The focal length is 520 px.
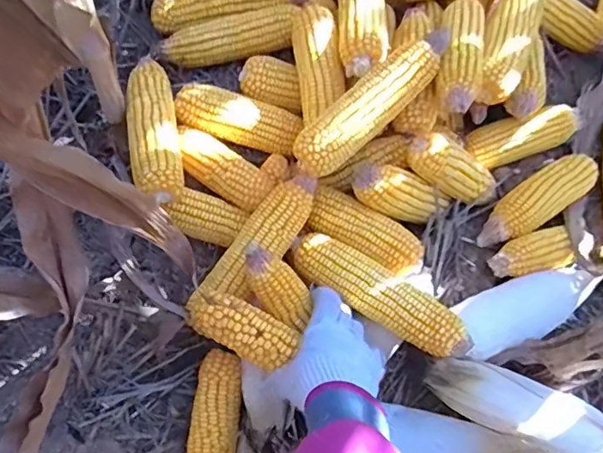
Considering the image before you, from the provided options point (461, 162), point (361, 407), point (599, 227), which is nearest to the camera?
point (361, 407)

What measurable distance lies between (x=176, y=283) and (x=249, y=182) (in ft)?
0.488

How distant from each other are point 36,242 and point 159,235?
0.111 meters

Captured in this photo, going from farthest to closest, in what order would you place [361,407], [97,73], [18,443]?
1. [97,73]
2. [18,443]
3. [361,407]

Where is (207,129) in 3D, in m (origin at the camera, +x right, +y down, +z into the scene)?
(-0.113, -0.116, 0.635)

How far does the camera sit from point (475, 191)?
63.9 cm

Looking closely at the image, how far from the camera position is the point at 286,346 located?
515mm

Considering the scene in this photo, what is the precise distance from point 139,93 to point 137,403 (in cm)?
34.5

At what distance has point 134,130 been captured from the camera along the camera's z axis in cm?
57.1

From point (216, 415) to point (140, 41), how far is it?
1.695 ft

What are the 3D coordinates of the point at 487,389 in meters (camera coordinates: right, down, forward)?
(0.188, 0.166, 0.529)

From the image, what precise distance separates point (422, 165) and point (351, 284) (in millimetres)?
157

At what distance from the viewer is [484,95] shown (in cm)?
62.9

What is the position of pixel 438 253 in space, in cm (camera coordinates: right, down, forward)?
(16.2, 3.2, 62.9)

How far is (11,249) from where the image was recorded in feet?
2.008

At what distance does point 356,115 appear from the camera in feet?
1.838

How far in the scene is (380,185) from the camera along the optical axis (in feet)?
1.886

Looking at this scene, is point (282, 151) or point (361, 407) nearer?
point (361, 407)

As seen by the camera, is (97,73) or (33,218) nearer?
(33,218)

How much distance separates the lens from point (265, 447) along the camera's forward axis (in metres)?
0.520

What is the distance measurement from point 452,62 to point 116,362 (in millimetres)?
487

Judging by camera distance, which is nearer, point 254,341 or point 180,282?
point 254,341

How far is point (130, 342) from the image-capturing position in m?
0.561
